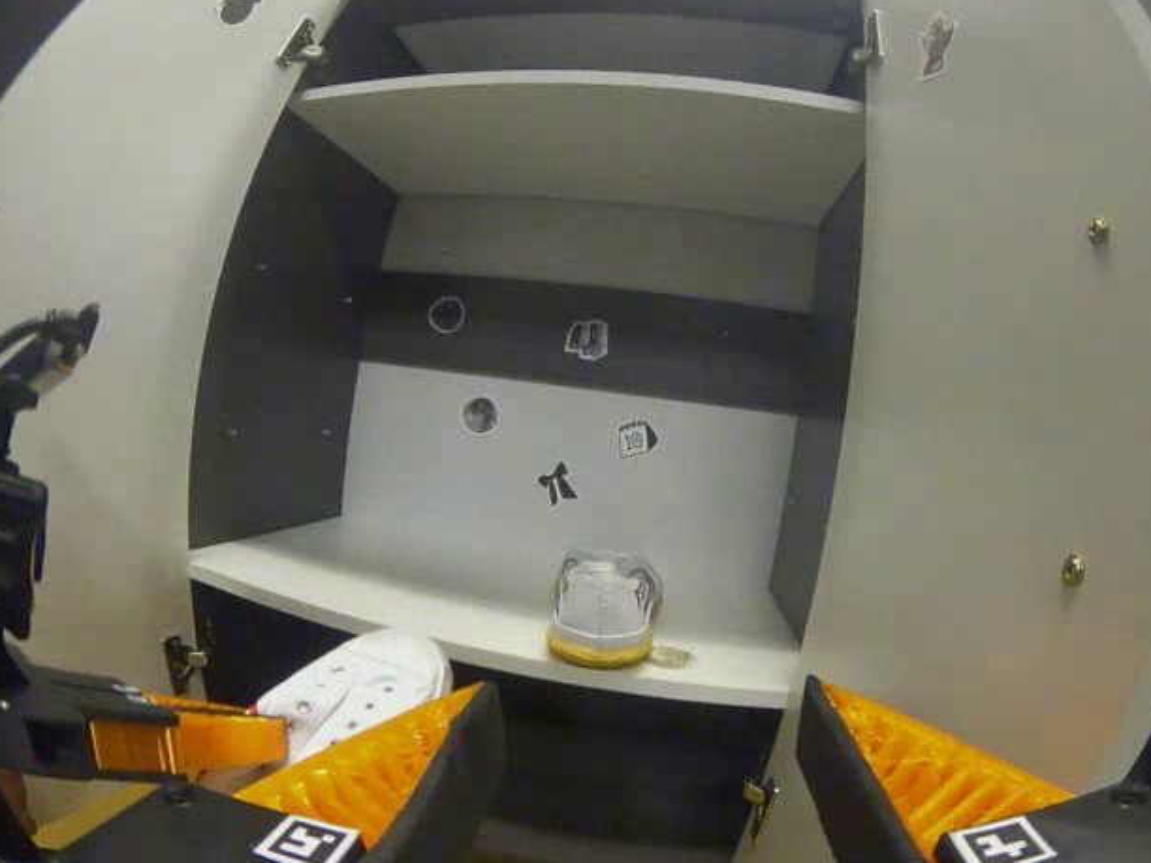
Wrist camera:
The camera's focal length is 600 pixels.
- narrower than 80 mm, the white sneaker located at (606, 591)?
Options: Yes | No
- Yes
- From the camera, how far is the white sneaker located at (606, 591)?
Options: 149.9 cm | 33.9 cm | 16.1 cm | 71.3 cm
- 33.9 cm
